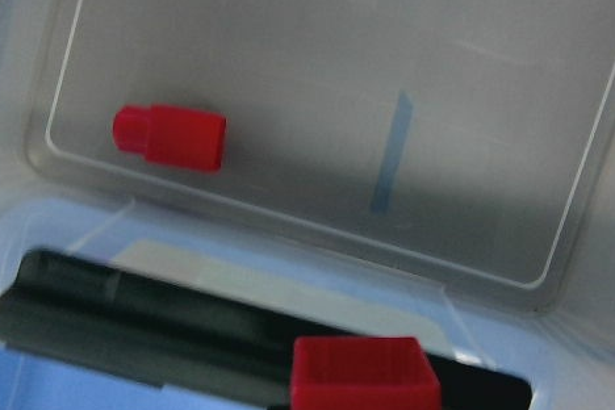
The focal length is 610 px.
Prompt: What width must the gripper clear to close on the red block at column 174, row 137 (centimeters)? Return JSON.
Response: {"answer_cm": 3.0}

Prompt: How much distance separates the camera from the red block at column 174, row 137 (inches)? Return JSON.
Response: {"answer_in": 12.6}

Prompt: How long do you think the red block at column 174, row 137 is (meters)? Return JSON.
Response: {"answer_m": 0.059}

